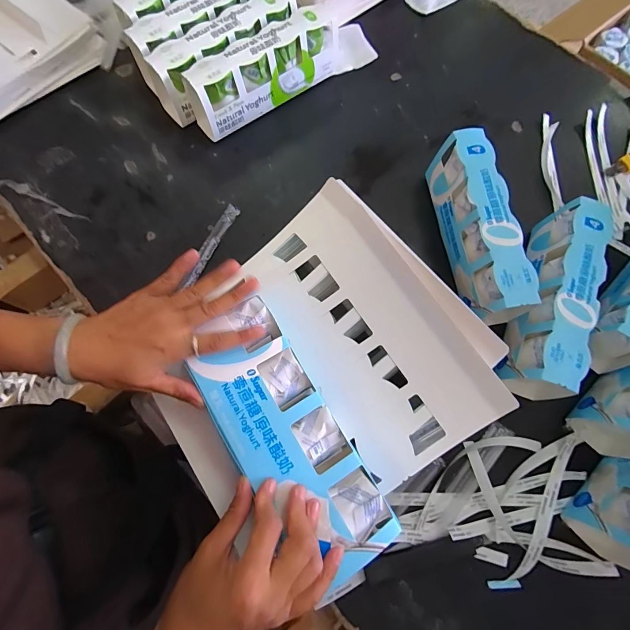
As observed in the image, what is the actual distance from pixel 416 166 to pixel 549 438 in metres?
0.464

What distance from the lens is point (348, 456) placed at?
12.35 inches

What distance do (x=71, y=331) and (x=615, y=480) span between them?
612mm

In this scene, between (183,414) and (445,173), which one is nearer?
(183,414)

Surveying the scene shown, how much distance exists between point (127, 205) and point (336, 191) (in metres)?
0.374

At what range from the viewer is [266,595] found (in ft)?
0.795

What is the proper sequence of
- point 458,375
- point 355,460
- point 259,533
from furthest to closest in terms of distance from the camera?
1. point 458,375
2. point 355,460
3. point 259,533

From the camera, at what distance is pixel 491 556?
0.419 metres

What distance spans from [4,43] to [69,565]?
815 millimetres

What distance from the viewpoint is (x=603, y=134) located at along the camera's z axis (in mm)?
600

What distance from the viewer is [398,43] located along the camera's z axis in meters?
0.668

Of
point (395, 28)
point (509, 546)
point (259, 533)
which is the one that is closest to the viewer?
point (259, 533)

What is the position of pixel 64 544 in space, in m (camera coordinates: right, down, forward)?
(-0.240, 0.221, 0.326)

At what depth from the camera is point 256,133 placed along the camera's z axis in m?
0.600

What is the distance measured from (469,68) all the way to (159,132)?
59.6 cm

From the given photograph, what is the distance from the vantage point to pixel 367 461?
0.360 metres

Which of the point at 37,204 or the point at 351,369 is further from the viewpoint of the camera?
the point at 37,204

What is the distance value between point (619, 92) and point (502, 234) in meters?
0.481

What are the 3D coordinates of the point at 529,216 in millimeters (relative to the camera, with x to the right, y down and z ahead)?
(362, -167, 573)

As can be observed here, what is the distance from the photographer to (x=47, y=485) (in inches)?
13.14

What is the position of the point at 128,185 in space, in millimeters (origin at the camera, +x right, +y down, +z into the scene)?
(-306, -213, 558)

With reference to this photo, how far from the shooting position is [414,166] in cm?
58.6

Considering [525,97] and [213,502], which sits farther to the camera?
[525,97]
